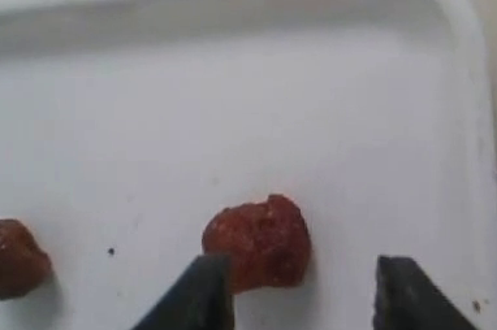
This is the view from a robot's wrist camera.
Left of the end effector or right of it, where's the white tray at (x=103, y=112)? left
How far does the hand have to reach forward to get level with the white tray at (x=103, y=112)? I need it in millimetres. 85
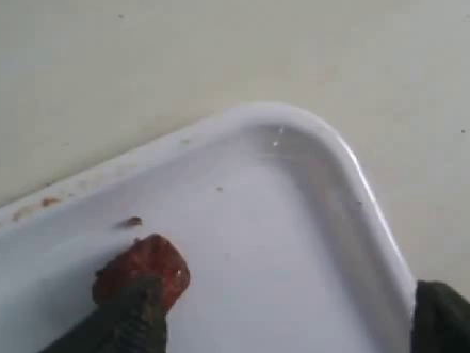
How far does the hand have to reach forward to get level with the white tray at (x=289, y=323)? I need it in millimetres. 39
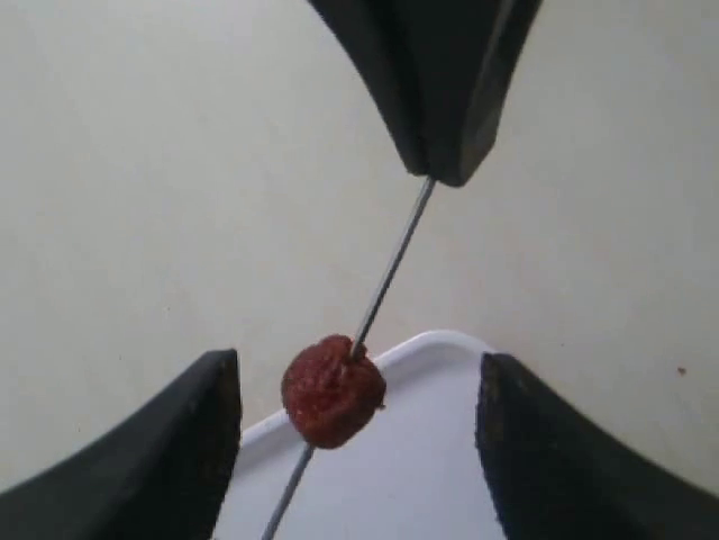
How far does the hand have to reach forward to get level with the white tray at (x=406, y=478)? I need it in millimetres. 111
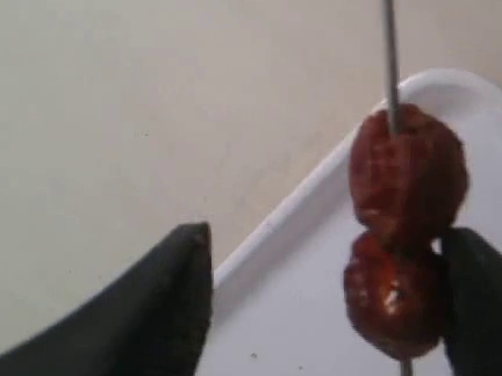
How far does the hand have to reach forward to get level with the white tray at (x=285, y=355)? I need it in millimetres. 114
